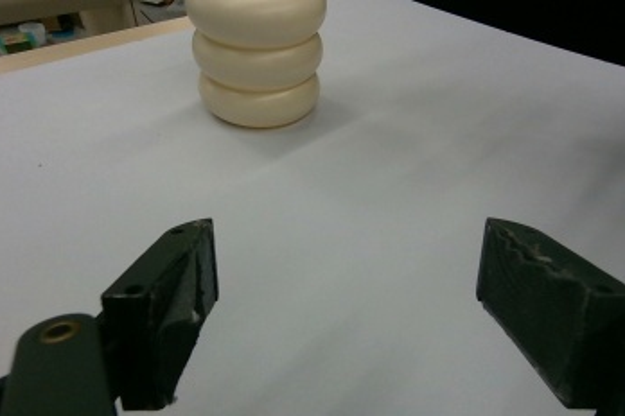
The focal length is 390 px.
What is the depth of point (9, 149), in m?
0.279
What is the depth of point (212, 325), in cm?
19.3
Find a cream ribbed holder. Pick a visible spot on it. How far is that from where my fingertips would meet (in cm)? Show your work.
Where the fingertips would meet: pixel (351, 241), depth ≈ 11.4 cm
Cream ribbed holder: pixel (257, 45), depth ≈ 26.7 cm
Ahead = object depth - fingertip depth = 26.7 - 11.4 = 15.3 cm
Right of the fingertips ≈ -5.1 cm
Down from the fingertips ≈ -12.4 cm
Distance = √(ahead² + right² + down²) = √(15.3² + (-5.1)² + (-12.4)²) = 20.3 cm
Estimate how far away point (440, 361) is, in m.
0.188
